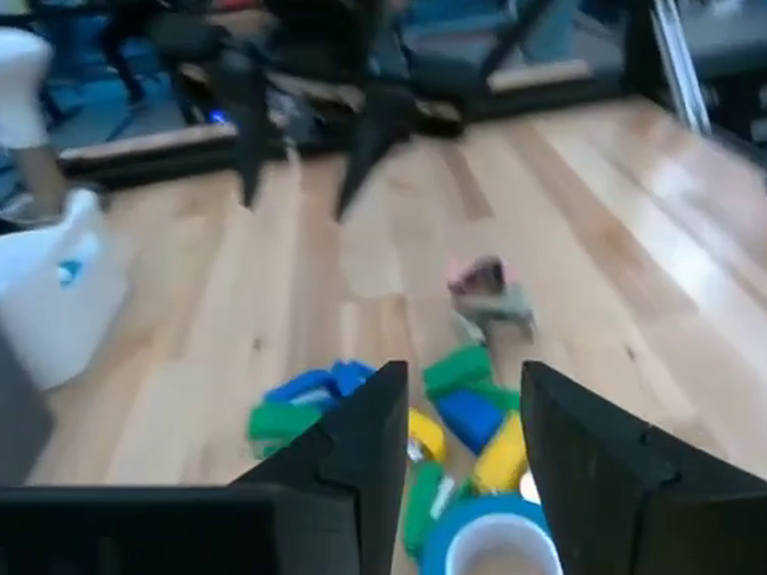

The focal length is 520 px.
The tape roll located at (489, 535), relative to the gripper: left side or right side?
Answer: Right!
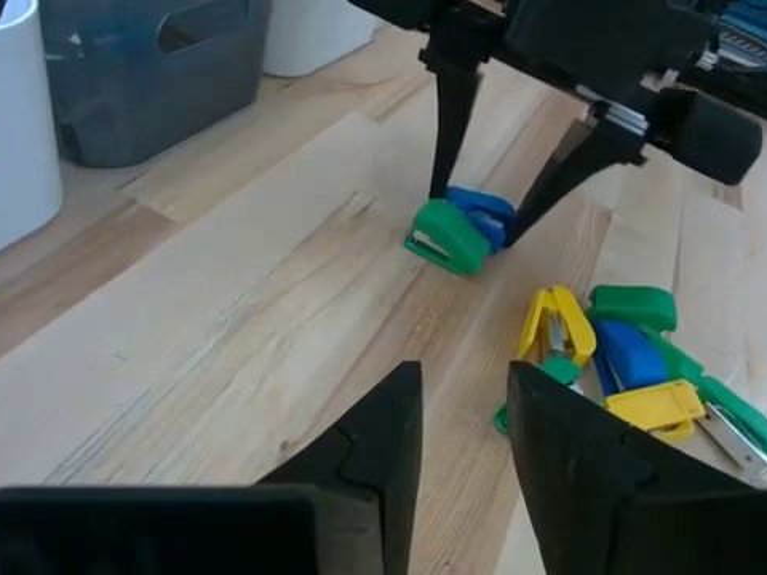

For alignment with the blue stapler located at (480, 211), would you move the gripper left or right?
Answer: It's right for the blue stapler located at (480, 211).
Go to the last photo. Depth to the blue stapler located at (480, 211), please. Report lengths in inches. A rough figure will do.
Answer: Close to 10 inches.
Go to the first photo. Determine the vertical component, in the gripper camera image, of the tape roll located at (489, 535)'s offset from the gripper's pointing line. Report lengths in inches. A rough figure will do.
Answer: Nudge it 4 inches down.
